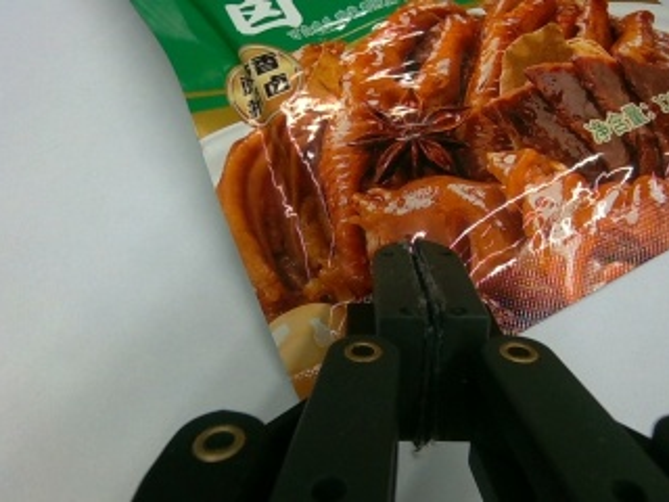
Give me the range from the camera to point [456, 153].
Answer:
12.2 cm
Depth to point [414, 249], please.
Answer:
10.0 cm
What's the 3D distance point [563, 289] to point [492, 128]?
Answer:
4.8 cm
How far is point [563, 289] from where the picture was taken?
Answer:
11.1 cm
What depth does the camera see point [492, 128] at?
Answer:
12.4 cm
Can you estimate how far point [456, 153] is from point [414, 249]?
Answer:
3.7 cm
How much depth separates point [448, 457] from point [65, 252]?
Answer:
3.4 cm
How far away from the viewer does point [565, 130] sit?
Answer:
12.2 cm
